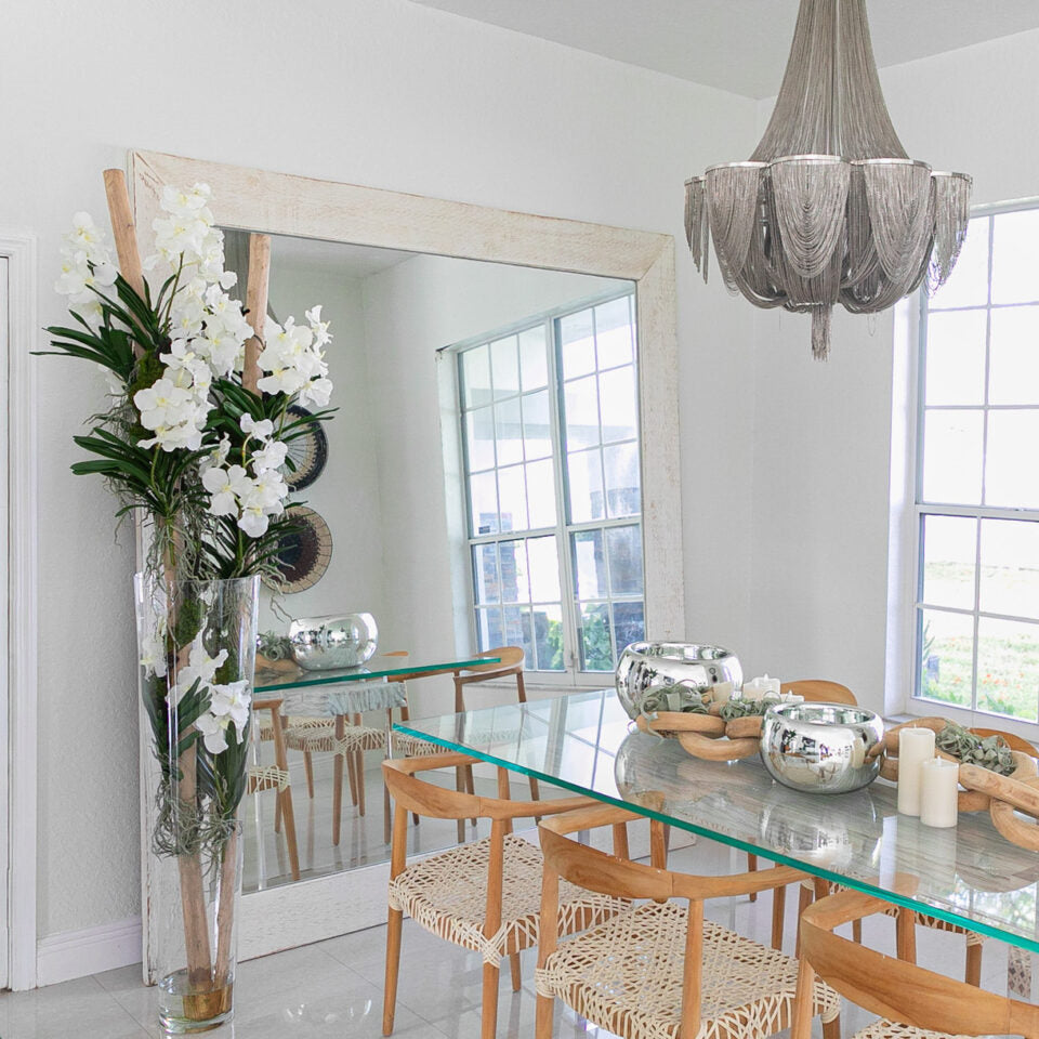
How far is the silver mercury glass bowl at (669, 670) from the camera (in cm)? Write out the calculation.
Edges: (616, 694), (736, 657)
Physical size ≈ 32.4 cm
Size in pixels = √((736 - 616)² + (694 - 657)²) = 126 px
Focal length ≈ 1060 px
Depth = focal length · physical size / size in pixels = 1060 · 32.4 / 126 = 272.6 cm
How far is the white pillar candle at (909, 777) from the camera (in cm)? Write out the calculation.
Edges: (917, 727), (915, 817)
Physical size ≈ 18.0 cm
Size in pixels = √((917 - 915)² + (817 - 727)²) = 90 px
Depth = focal length · physical size / size in pixels = 1060 · 18.0 / 90 = 212.0 cm
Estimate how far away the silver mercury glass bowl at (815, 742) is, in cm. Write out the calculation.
Edges: (761, 738), (883, 738)
Physical size ≈ 25.2 cm
Size in pixels = 883 - 761 = 122 px
Depth = focal length · physical size / size in pixels = 1060 · 25.2 / 122 = 219.0 cm
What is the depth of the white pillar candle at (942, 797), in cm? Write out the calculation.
Edges: (941, 757), (937, 828)
Physical size ≈ 13.6 cm
Size in pixels = √((941 - 937)² + (828 - 757)²) = 71 px
Depth = focal length · physical size / size in pixels = 1060 · 13.6 / 71 = 203.0 cm
